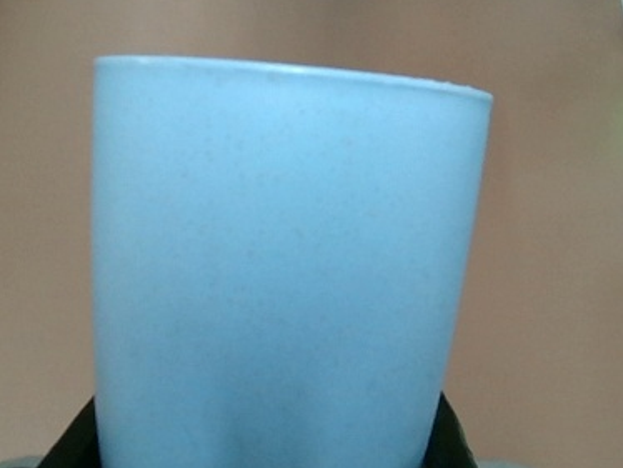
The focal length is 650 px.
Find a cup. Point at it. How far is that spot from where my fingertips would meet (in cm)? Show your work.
Where the fingertips would meet: at (271, 414), depth ≈ 16.4 cm
Cup: at (287, 315), depth ≈ 9.6 cm
Ahead = object depth - fingertip depth = 9.6 - 16.4 = -6.8 cm
Right of the fingertips ≈ 0.7 cm
Down from the fingertips ≈ -4.1 cm
Total distance = sqrt(ahead^2 + right^2 + down^2) = sqrt((-6.8)^2 + 0.7^2 + (-4.1)^2) = 8.0 cm
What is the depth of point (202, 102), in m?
0.089
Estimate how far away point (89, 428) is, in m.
0.134
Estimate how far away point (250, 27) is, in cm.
73.1
